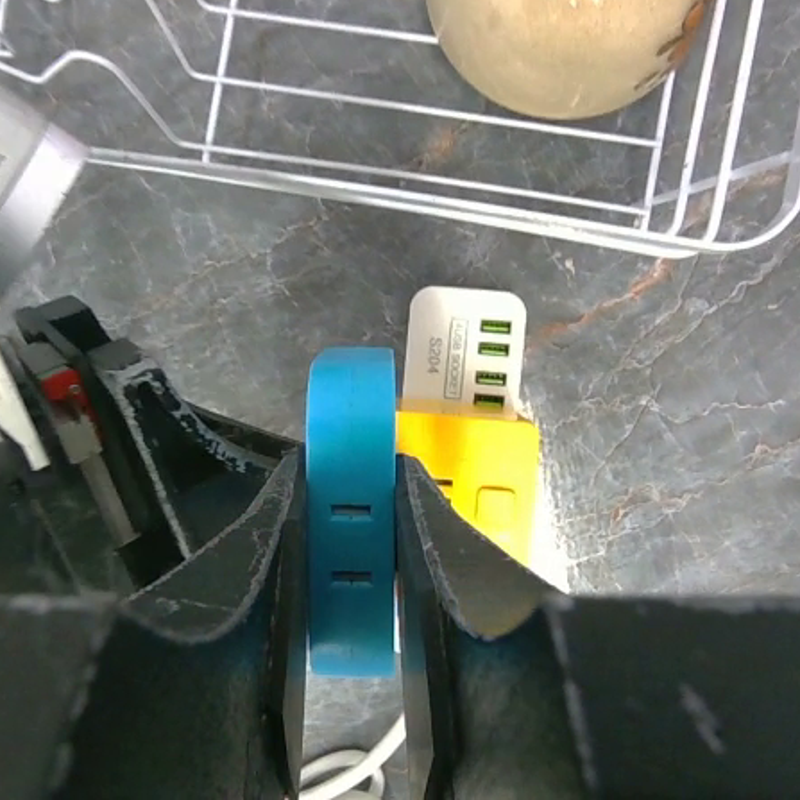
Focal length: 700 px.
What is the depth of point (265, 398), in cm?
33.6
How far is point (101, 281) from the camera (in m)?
0.344
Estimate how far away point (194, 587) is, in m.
0.082
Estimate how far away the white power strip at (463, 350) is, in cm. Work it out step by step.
Actual size ≈ 5.0 cm
Opposite edges: (406, 346), (524, 356)
Size in pixels = √((524 - 406)² + (356 - 346)²) = 118 px
Distance from the camera = focal length · actual size / size in pixels = 700 · 5.0 / 118 = 29.7 cm
